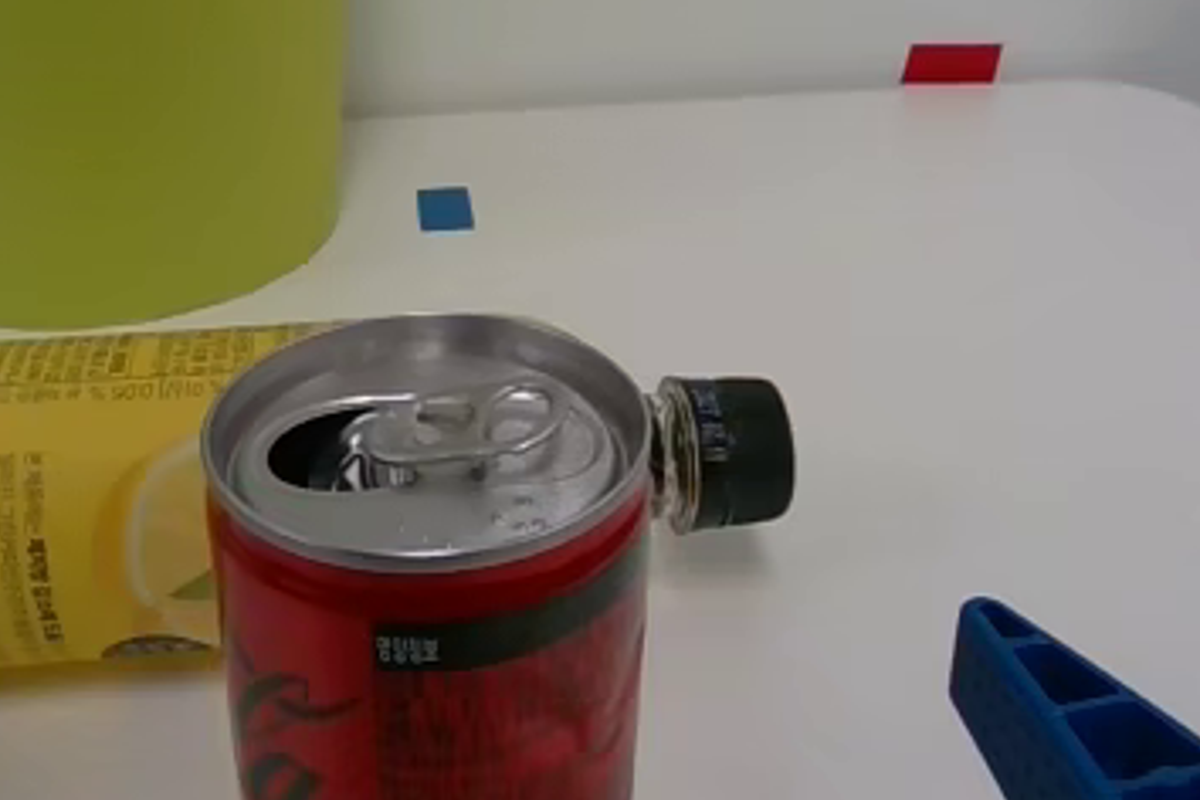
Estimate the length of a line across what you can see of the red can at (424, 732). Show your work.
Actual span ≈ 4.8 cm
Edges: (235, 732), (632, 732)
Span in the image = 632 − 235 = 397 px
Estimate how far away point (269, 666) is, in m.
0.149
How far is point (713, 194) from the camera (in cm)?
48.7
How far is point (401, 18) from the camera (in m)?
0.557
